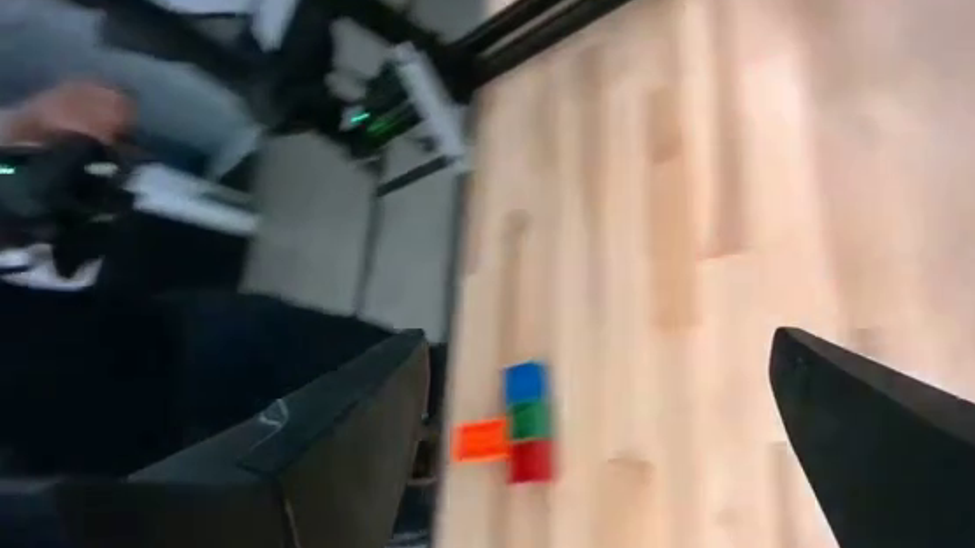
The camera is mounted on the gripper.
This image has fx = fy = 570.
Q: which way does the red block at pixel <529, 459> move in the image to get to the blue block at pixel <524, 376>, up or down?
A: Up
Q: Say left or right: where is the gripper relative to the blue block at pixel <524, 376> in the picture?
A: Right
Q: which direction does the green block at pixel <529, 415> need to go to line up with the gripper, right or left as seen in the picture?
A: Right
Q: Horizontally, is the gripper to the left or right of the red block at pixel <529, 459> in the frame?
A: Right
